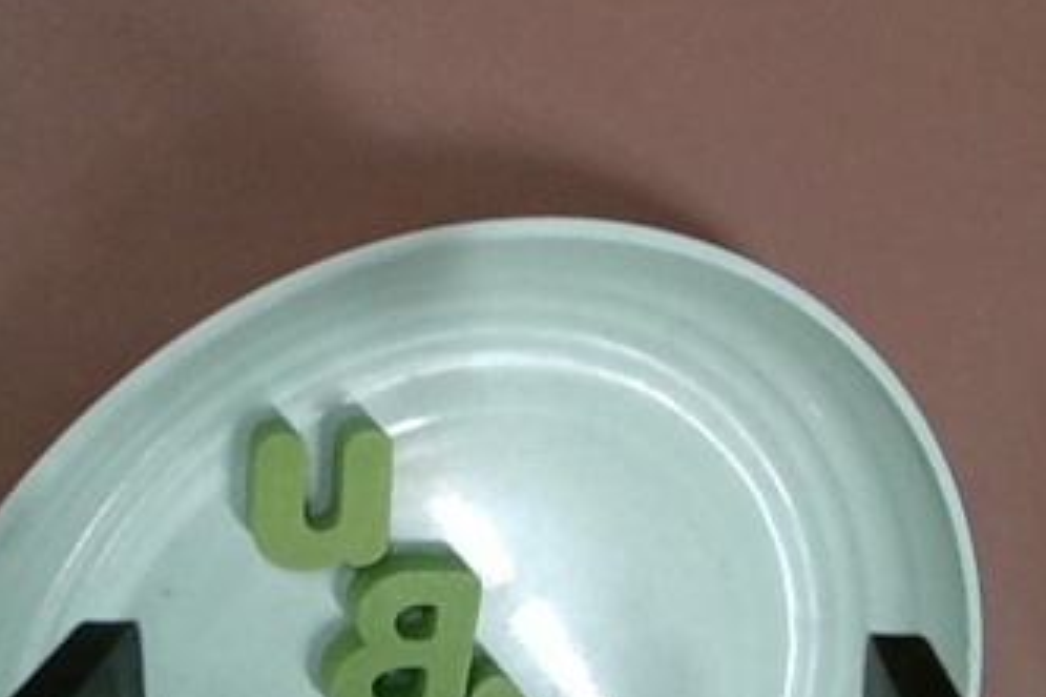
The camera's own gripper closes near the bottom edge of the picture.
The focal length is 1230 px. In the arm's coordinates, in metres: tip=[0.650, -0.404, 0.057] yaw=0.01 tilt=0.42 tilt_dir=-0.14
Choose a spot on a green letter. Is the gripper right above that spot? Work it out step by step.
Green letter: at (354, 531)
Spot straight below the gripper: (402, 547)
Error right in the picture ≈ -0.008 m
Error up in the picture ≈ 0.006 m
Picture right, in the arm's axes = (cos(yaw), sin(yaw)) = (cos(0.01), sin(0.01)) = (1.000, 0.010)
Picture up, in the arm's axes = (-sin(yaw), cos(yaw)) = (-0.010, 1.000)
Move = error right × picture right + error up × picture up = -0.008 × (1.000, 0.010) + 0.006 × (-0.010, 1.000) = (-0.008, 0.006) m
New position = tip + move = (0.650, -0.404) + (-0.008, 0.006) = (0.642, -0.398) m
Length of the move = √((-0.008)² + 0.006²) = 0.010 m
Lined up (within 0.02 m)? 0.010 < 0.02, so yes
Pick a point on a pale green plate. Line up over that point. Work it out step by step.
Pale green plate: at (688, 490)
Spot straight below the gripper: (402, 547)
Error right in the picture ≈ 0.058 m
Error up in the picture ≈ 0.000 m
Picture right, in the arm's axes = (cos(yaw), sin(yaw)) = (cos(0.01), sin(0.01)) = (1.000, 0.010)
Picture up, in the arm's axes = (-sin(yaw), cos(yaw)) = (-0.010, 1.000)
Move = error right × picture right + error up × picture up = 0.058 × (1.000, 0.010) + 0.000 × (-0.010, 1.000) = (0.058, 0.001) m
New position = tip + move = (0.650, -0.404) + (0.058, 0.001) = (0.708, -0.403) m
Length of the move = √(0.058² + 0.001²) = 0.058 m
Lined up to begin with (within 0.02 m)? 0.058 ≥ 0.02, so no
